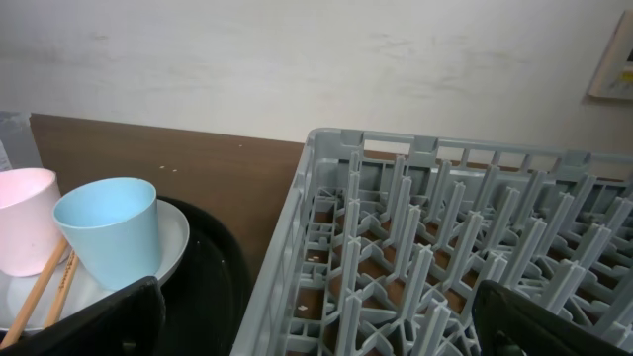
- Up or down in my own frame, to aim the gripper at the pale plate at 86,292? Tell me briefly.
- Move the gripper down.
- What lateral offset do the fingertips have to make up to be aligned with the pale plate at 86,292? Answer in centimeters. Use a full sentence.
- The sideways correction needed to align the end effector with the pale plate at 86,292 is 21.2 centimeters to the left.
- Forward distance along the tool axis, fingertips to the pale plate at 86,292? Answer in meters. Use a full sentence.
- Depth-wise, along the approach, the pale plate at 86,292 lies in front of the fingers by 0.151 meters.
